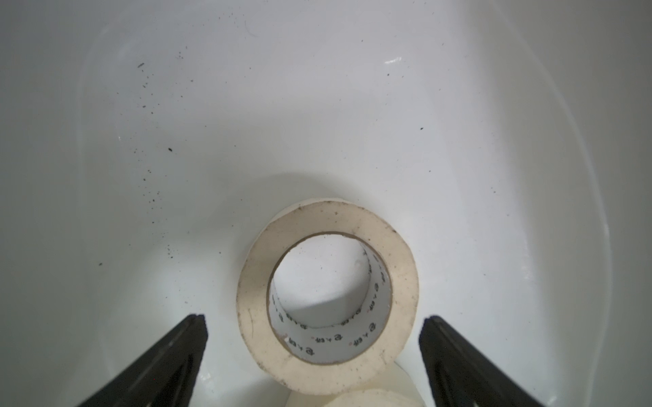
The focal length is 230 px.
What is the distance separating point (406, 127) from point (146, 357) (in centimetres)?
18.9

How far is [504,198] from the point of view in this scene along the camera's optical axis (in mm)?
187

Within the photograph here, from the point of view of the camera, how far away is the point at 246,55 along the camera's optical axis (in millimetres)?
163

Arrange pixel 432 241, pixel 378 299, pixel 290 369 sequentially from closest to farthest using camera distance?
pixel 290 369 → pixel 378 299 → pixel 432 241

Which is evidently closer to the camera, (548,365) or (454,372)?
(454,372)

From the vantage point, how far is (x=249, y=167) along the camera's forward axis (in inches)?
6.53

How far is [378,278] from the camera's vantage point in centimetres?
16.2

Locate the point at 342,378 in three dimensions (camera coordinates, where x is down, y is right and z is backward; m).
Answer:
(0.108, 0.017, -0.146)

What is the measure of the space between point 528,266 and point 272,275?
0.21 meters

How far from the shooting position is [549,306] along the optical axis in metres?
0.19

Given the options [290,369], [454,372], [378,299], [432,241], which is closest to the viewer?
[454,372]

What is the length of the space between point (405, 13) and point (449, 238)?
167mm

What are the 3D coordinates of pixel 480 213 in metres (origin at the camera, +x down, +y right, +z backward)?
(0.012, 0.134, -0.186)

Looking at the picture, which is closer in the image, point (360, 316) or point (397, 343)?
point (397, 343)

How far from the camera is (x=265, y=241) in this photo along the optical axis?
136mm

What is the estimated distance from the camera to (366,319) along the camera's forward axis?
0.543 ft

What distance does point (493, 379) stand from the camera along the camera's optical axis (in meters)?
0.07

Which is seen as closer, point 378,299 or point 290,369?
point 290,369

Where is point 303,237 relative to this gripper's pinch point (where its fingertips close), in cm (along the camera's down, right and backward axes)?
(-2.8, -0.8, -4.3)

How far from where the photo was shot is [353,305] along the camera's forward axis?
0.590 ft

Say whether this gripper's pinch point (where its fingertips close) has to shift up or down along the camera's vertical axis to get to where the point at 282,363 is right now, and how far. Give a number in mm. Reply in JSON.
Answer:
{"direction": "down", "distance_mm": 45}

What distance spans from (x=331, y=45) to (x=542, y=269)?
0.796 ft

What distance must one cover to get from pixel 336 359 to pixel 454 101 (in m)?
0.20

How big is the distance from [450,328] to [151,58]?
0.736 feet

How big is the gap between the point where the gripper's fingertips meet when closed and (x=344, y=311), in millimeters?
93

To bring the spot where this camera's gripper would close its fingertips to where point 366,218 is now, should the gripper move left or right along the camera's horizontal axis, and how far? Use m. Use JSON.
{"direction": "right", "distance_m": 0.031}

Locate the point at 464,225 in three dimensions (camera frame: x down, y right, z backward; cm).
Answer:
(2.1, 12.0, -18.5)
